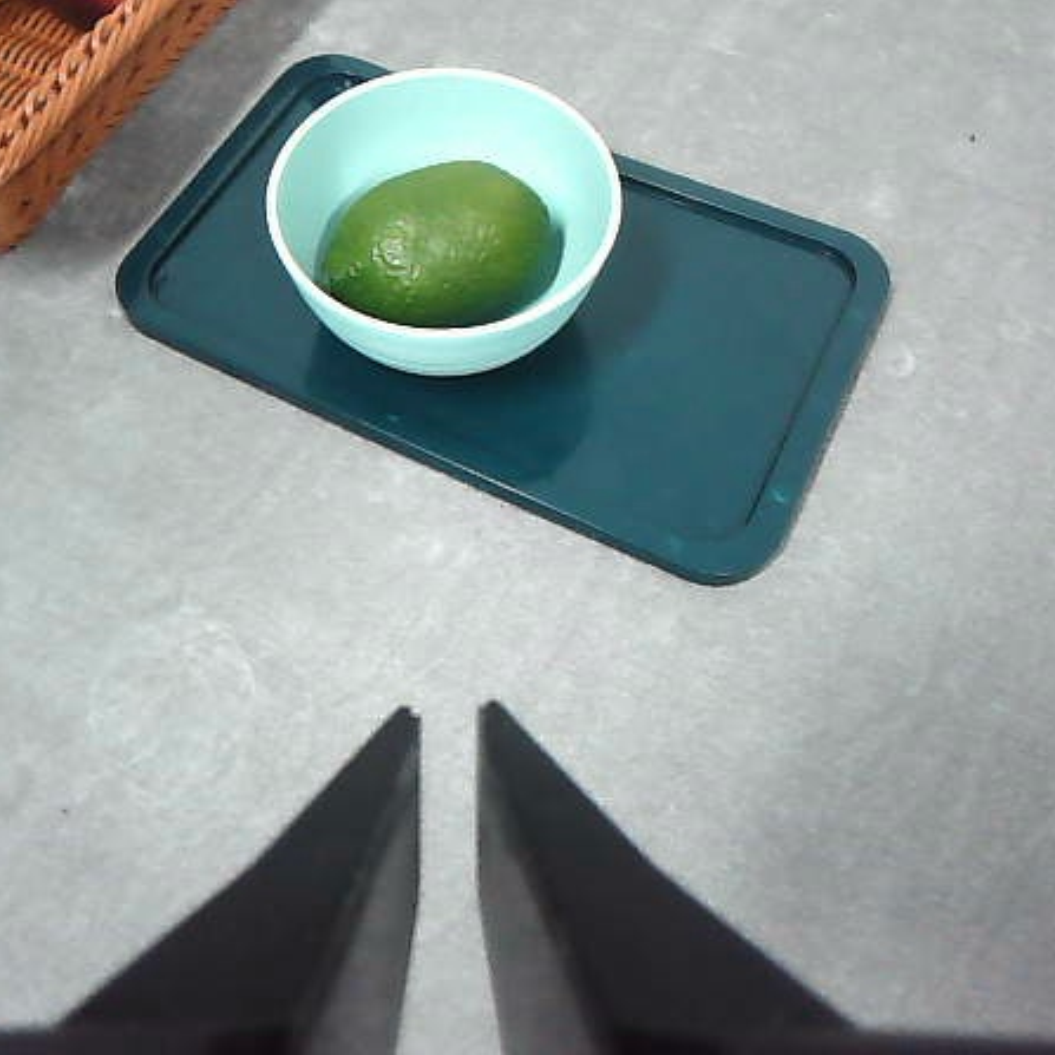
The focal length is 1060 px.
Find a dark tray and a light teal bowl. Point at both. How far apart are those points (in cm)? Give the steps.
Dark tray: at (669, 423), depth ≈ 38.3 cm
Light teal bowl: at (407, 121), depth ≈ 39.1 cm
Gap across the image ≈ 14.6 cm
Depth gap = 39.1 - 38.3 = 0.8 cm
Total distance = sqrt(gap across the image^2 + depth gap^2) = sqrt(14.6^2 + 0.8^2) = 14.6 cm
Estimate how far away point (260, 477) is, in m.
0.378
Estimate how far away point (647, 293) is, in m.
0.412
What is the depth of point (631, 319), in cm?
40.7
